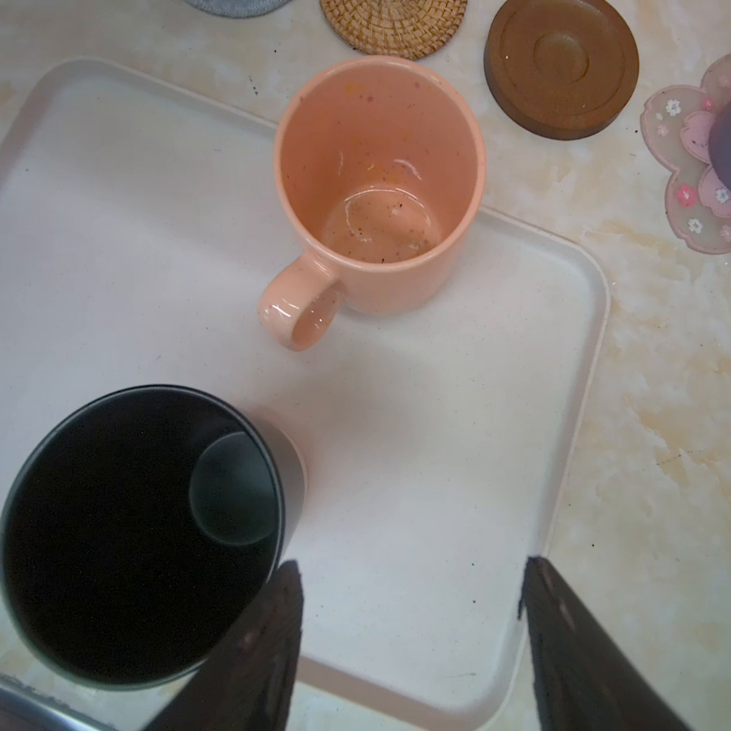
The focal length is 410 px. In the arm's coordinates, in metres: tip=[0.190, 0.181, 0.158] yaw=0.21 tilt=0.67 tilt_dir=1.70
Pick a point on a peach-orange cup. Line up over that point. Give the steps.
Peach-orange cup: pixel (380, 141)
Where the gripper would land: (394, 503)
Gap right in the picture ≈ -0.012 m
Gap up in the picture ≈ 0.176 m
Picture right, in the arm's axes = (cos(yaw), sin(yaw)) = (cos(0.21), sin(0.21)) = (0.978, 0.208)
Picture up, in the arm's axes = (-sin(yaw), cos(yaw)) = (-0.208, 0.978)
Move = gap right × picture right + gap up × picture up = -0.012 × (0.978, 0.208) + 0.176 × (-0.208, 0.978) = (-0.048, 0.170) m
Goal = tip + move = (0.190, 0.181) + (-0.048, 0.170) = (0.142, 0.351) m
Length of the move = √((-0.048)² + 0.170²) = 0.177 m
Lined up to begin with (within 0.02 m)? 0.177 ≥ 0.02, so no
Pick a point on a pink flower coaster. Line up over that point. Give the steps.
Pink flower coaster: pixel (713, 219)
Where the gripper would land: (394, 503)
Gap right in the picture ≈ 0.219 m
Gap up in the picture ≈ 0.175 m
Picture right, in the arm's axes = (cos(yaw), sin(yaw)) = (cos(0.21), sin(0.21)) = (0.978, 0.208)
Picture up, in the arm's axes = (-sin(yaw), cos(yaw)) = (-0.208, 0.978)
Move = gap right × picture right + gap up × picture up = 0.219 × (0.978, 0.208) + 0.175 × (-0.208, 0.978) = (0.178, 0.217) m
Goal = tip + move = (0.190, 0.181) + (0.178, 0.217) = (0.368, 0.398) m
Length of the move = √(0.178² + 0.217²) = 0.281 m
Lined up to begin with (within 0.02 m)? 0.281 ≥ 0.02, so no
